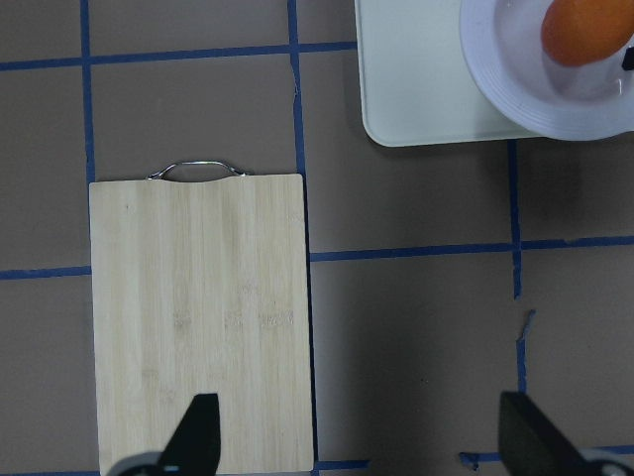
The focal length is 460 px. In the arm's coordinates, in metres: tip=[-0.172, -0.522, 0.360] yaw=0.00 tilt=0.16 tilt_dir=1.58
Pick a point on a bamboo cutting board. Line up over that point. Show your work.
Bamboo cutting board: pixel (201, 295)
Spot straight below the gripper: (334, 304)
Error right in the picture ≈ -0.150 m
Error up in the picture ≈ 0.013 m
Picture right, in the arm's axes = (cos(yaw), sin(yaw)) = (cos(0.00), sin(0.00)) = (1.000, 0.000)
Picture up, in the arm's axes = (-sin(yaw), cos(yaw)) = (0.000, 1.000)
Move = error right × picture right + error up × picture up = -0.150 × (1.000, 0.000) + 0.013 × (0.000, 1.000) = (-0.150, 0.013) m
Goal = tip + move = (-0.172, -0.522) + (-0.150, 0.013) = (-0.322, -0.509) m
Distance to move = √((-0.150)² + 0.013²) = 0.151 m
Lined up to begin with (within 0.02 m)? 0.151 ≥ 0.02, so no
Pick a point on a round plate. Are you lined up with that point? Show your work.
Round plate: pixel (584, 103)
Spot straight below the gripper: (334, 304)
Error right in the picture ≈ 0.244 m
Error up in the picture ≈ 0.197 m
Picture right, in the arm's axes = (cos(yaw), sin(yaw)) = (cos(0.00), sin(0.00)) = (1.000, 0.000)
Picture up, in the arm's axes = (-sin(yaw), cos(yaw)) = (0.000, 1.000)
Move = error right × picture right + error up × picture up = 0.244 × (1.000, 0.000) + 0.197 × (0.000, 1.000) = (0.244, 0.197) m
Goal = tip + move = (-0.172, -0.522) + (0.244, 0.197) = (0.072, -0.325) m
Distance to move = √(0.244² + 0.197²) = 0.314 m
Lined up (within 0.02 m)? 0.314 ≥ 0.02, so no
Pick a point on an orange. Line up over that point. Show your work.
Orange: pixel (584, 32)
Spot straight below the gripper: (334, 304)
Error right in the picture ≈ 0.220 m
Error up in the picture ≈ 0.245 m
Picture right, in the arm's axes = (cos(yaw), sin(yaw)) = (cos(0.00), sin(0.00)) = (1.000, 0.000)
Picture up, in the arm's axes = (-sin(yaw), cos(yaw)) = (0.000, 1.000)
Move = error right × picture right + error up × picture up = 0.220 × (1.000, 0.000) + 0.245 × (0.000, 1.000) = (0.220, 0.245) m
Goal = tip + move = (-0.172, -0.522) + (0.220, 0.245) = (0.048, -0.277) m
Distance to move = √(0.220² + 0.245²) = 0.329 m
Lined up to begin with (within 0.02 m)? 0.329 ≥ 0.02, so no
